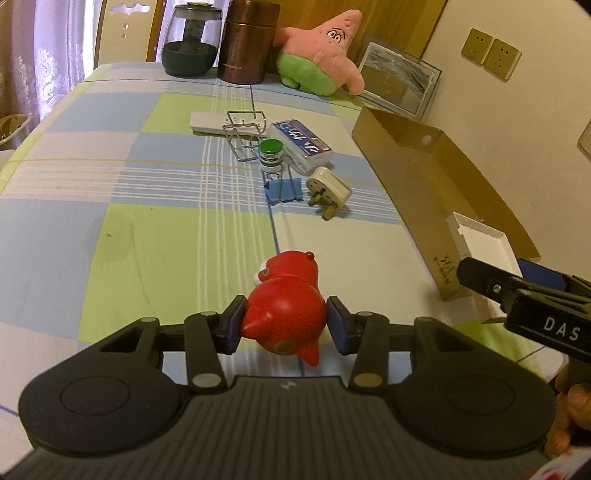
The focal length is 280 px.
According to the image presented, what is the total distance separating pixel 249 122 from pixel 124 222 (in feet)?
0.771

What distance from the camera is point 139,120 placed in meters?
0.348

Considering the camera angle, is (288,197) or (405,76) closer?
(288,197)

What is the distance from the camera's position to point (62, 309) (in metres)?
0.161

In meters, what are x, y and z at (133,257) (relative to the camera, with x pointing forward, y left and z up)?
(0.214, 0.135, -0.020)

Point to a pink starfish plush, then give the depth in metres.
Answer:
[321,55], 0.478 metres

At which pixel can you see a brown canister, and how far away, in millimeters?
(246, 41), 453 millimeters

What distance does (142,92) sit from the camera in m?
0.408

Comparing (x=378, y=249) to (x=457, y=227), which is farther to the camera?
(x=378, y=249)

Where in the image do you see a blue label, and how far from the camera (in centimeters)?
(303, 144), 34.3 centimeters

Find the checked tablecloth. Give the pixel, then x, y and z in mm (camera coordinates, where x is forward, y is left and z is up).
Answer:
[111, 177], at (264, 202, 65)

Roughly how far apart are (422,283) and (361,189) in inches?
6.03

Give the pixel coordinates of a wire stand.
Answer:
[244, 133]

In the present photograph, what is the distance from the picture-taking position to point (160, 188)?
0.902 feet

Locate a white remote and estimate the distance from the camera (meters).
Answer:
(207, 122), 0.357 meters

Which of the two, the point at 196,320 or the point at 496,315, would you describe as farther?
the point at 496,315

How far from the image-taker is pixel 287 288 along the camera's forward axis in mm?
136

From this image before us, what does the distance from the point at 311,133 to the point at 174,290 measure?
275 millimetres

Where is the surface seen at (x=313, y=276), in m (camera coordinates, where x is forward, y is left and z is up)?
(0.163, -0.015, -0.025)

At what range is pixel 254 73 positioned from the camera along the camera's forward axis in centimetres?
51.6

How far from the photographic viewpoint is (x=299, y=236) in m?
0.282

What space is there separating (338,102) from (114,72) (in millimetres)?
522

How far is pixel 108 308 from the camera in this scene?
0.584 feet
